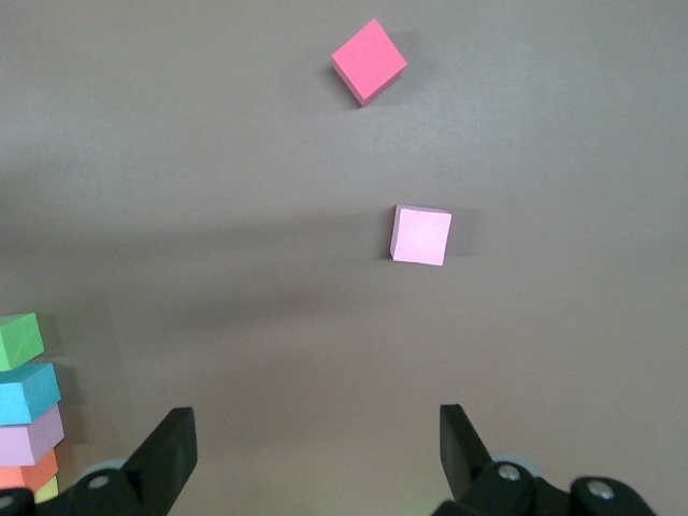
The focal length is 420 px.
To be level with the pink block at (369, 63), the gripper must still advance 31.4 centimetres.
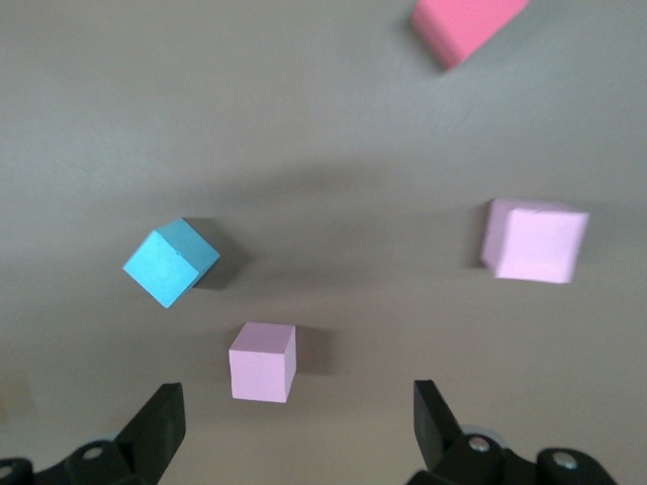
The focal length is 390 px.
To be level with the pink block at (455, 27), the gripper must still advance 15.3 centimetres.
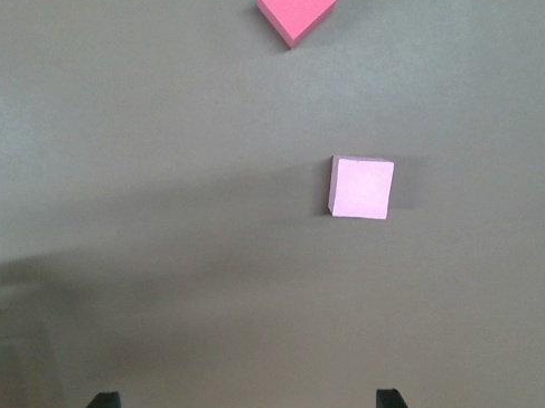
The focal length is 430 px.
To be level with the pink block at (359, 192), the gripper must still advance 31.2 centimetres.
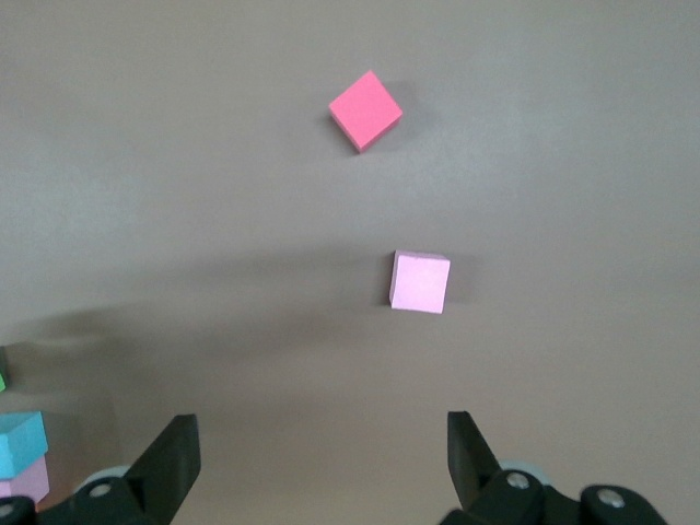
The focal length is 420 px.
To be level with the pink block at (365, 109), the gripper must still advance 32.2 centimetres.
